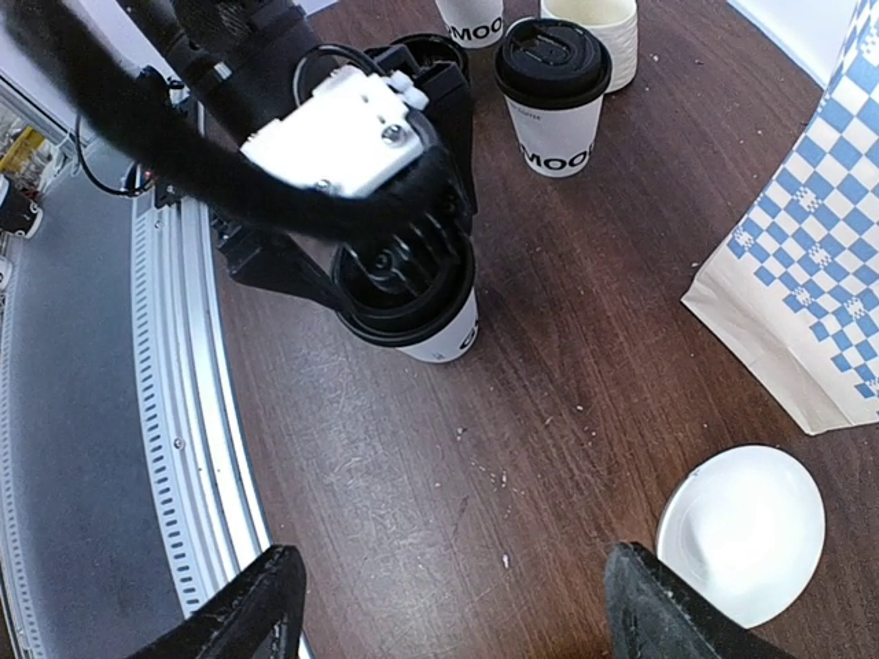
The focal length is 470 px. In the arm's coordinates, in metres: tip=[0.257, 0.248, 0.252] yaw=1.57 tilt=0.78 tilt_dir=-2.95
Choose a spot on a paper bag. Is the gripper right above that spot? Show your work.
Paper bag: pixel (786, 291)
Going straight down, the gripper lands at: (518, 514)
Error right in the picture ≈ 0.168 m
Error up in the picture ≈ 0.108 m
Picture right, in the arm's axes = (cos(yaw), sin(yaw)) = (cos(1.57), sin(1.57)) = (0.001, 1.000)
Picture up, in the arm's axes = (-sin(yaw), cos(yaw)) = (-1.000, 0.001)
Move = error right * picture right + error up * picture up = 0.168 * (0.001, 1.000) + 0.108 * (-1.000, 0.001) = (-0.108, 0.168) m
Goal = tip + move = (0.257, 0.248) + (-0.108, 0.168) = (0.149, 0.416) m
Distance to move = sqrt((-0.108)^2 + 0.168^2) = 0.200 m
Lined up (within 0.02 m)? 0.200 >= 0.02, so no
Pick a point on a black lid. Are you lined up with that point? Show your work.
Black lid: pixel (551, 65)
Going straight down, the gripper lands at: (518, 514)
Error right in the picture ≈ 0.053 m
Error up in the picture ≈ 0.285 m
Picture right, in the arm's axes = (cos(yaw), sin(yaw)) = (cos(1.57), sin(1.57)) = (0.001, 1.000)
Picture up, in the arm's axes = (-sin(yaw), cos(yaw)) = (-1.000, 0.001)
Move = error right * picture right + error up * picture up = 0.053 * (0.001, 1.000) + 0.285 * (-1.000, 0.001) = (-0.285, 0.053) m
Goal = tip + move = (0.257, 0.248) + (-0.285, 0.053) = (-0.028, 0.301) m
Distance to move = sqrt((-0.285)^2 + 0.053^2) = 0.290 m
Lined up (within 0.02 m)? 0.290 >= 0.02, so no
